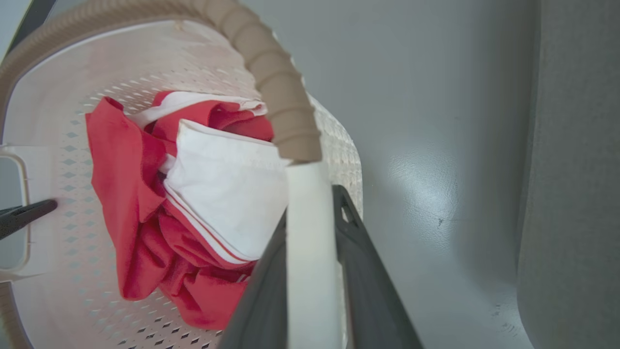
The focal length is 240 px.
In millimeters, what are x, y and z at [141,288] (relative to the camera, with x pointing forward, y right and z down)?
(176, -130, 88)

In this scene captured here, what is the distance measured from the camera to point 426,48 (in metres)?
0.327

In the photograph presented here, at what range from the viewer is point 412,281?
14.17 inches

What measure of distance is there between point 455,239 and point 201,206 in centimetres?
34.5

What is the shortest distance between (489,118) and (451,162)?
0.076m

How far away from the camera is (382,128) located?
35.7 cm

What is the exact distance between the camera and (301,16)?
28.0cm

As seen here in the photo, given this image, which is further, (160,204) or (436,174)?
(436,174)

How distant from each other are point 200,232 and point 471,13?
43.0cm

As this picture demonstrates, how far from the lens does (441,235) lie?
0.346 metres

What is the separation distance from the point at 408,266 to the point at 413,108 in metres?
0.239

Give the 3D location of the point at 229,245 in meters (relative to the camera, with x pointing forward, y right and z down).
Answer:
(0.157, -0.054, 0.048)

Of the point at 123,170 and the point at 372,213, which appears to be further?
the point at 372,213

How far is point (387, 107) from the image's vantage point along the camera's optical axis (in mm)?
349

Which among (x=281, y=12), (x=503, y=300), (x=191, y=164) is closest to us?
(x=191, y=164)

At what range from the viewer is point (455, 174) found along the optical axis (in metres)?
0.337

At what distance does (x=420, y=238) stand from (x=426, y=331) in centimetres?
14.5

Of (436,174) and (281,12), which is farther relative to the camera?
(436,174)

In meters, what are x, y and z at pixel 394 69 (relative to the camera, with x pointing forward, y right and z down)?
(0.331, 0.117, -0.147)

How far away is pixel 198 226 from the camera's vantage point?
0.159m

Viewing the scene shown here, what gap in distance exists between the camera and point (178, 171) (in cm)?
15.2

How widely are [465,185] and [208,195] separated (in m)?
0.338

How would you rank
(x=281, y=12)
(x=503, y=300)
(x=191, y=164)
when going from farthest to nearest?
(x=503, y=300)
(x=281, y=12)
(x=191, y=164)
